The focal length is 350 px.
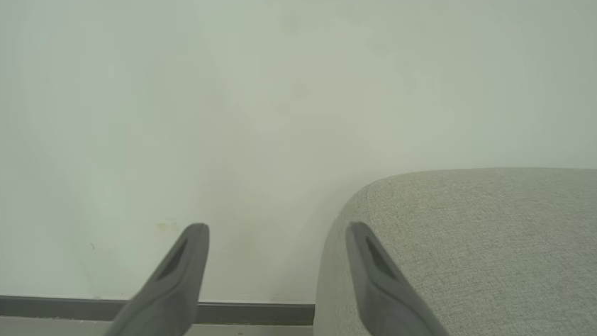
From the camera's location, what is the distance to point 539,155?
0.45 meters

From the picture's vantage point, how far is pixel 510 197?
304 mm

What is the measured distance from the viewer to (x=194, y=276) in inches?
3.49

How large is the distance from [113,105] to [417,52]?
36.8 centimetres

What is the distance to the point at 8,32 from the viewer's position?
41.7 cm

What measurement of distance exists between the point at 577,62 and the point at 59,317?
88.8 cm

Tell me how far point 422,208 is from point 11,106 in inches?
20.39

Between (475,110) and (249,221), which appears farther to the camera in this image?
(249,221)

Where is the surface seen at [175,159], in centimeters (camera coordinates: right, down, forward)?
(-16.7, -1.1, 47.6)

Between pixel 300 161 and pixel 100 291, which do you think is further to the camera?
pixel 100 291

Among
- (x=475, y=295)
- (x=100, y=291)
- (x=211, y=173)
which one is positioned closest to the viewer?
(x=475, y=295)

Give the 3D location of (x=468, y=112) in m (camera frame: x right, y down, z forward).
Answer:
(0.202, -0.065, 0.433)

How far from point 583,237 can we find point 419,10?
0.27 metres

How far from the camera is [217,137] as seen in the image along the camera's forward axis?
0.46m

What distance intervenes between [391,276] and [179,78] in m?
0.41

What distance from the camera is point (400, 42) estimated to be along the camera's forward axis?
40.7 cm

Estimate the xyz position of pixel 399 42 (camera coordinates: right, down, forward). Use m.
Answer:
(0.110, -0.136, 0.407)

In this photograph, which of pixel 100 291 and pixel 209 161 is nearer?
pixel 209 161

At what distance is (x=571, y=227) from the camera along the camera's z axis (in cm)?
25.1

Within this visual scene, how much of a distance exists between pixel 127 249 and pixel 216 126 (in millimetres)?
265

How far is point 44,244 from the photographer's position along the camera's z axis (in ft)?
1.79

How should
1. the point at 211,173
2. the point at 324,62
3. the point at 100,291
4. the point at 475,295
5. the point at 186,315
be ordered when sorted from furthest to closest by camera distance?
the point at 100,291
the point at 211,173
the point at 324,62
the point at 475,295
the point at 186,315

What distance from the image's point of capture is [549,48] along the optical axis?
15.78 inches
